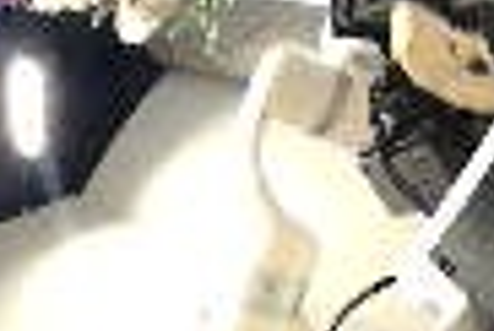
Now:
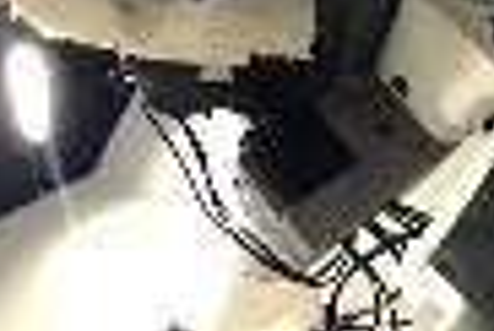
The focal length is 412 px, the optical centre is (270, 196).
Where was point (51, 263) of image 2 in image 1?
[39, 274]
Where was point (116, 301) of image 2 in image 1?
[103, 316]
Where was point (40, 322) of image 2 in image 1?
out of view
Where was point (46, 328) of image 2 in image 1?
out of view
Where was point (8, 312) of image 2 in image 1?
out of view
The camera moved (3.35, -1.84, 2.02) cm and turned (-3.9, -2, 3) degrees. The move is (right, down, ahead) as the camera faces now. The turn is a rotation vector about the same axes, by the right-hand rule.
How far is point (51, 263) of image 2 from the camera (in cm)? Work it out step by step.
Match in image 1: (39, 274)
Lens distortion: too large to triangulate
Depth ≈ 186.1 cm
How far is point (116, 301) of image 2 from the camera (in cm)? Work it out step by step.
Match in image 1: (103, 316)
Lens distortion: too large to triangulate
Depth ≈ 168.5 cm
